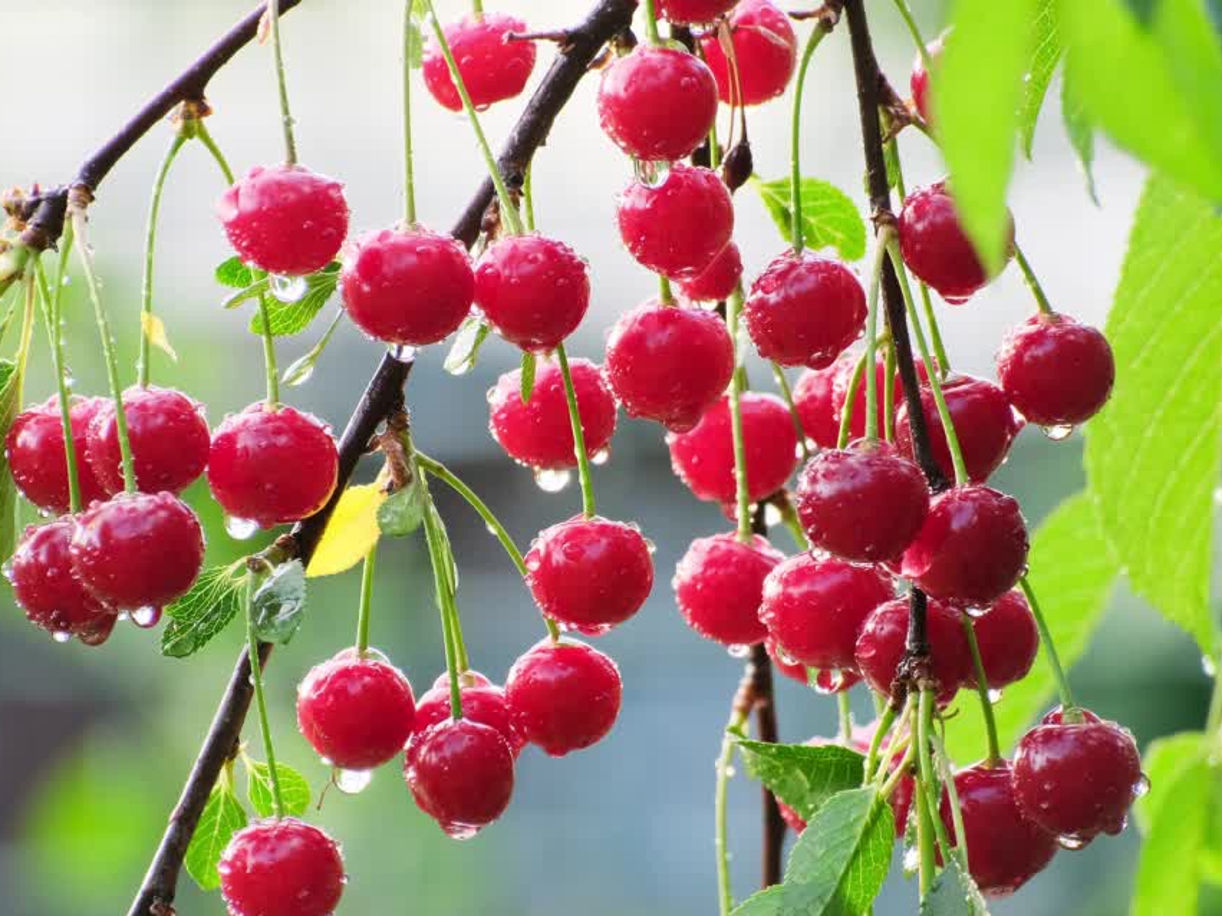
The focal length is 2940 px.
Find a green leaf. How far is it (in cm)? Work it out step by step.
Pixel: (1166, 405)
Edges: (1162, 610), (1173, 188)
Apparent span = √((1173 − 1162)² + (610 − 188)²) = 422 px
True span ≈ 7.9 cm
Distance from the camera = focal length × true span ÷ apparent span = 2940 × 7.9 ÷ 422 = 55.0 cm
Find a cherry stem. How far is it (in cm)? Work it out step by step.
Pixel: (577, 434)
Edges: (562, 342), (592, 516)
Apparent span = √((592 − 562)² + (516 − 342)²) = 177 px
True span ≈ 2.9 cm
Distance from the camera = focal length × true span ÷ apparent span = 2940 × 2.9 ÷ 177 = 48.2 cm
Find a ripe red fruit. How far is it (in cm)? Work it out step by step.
Pixel: (1077, 777)
Edges: (1024, 734), (1126, 817)
Apparent span = √((1126 − 1024)² + (817 − 734)²) = 132 px
True span ≈ 1.9 cm
Distance from the camera = focal length × true span ÷ apparent span = 2940 × 1.9 ÷ 132 = 42.3 cm
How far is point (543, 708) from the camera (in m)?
0.488
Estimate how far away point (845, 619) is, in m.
0.457
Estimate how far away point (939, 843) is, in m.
0.411
